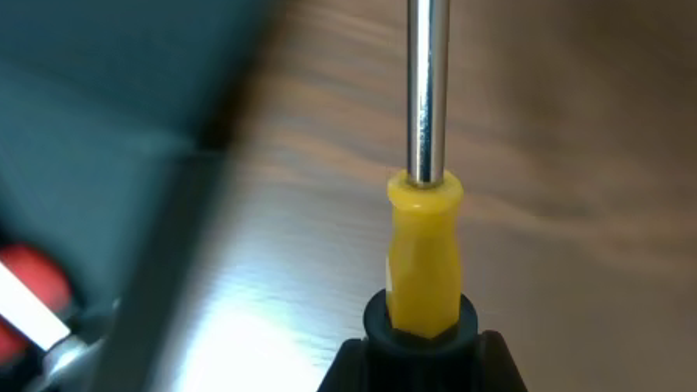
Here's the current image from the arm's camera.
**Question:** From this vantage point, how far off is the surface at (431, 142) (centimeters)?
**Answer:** About 7.1 cm.

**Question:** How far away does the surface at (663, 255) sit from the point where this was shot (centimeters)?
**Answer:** The camera is 24.7 cm from the surface at (663, 255).

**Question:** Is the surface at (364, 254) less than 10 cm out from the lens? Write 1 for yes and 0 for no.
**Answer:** 0

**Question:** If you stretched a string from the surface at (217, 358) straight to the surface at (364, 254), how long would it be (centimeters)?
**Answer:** My estimate is 9.8 cm.

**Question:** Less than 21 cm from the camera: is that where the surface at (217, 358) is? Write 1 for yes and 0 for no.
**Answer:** 0

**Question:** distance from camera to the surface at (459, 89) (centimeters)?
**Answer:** Somewhere near 24.9 cm.

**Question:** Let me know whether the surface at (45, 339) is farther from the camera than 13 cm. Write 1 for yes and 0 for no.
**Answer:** 1

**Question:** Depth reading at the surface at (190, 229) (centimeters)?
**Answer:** 26.0 cm.

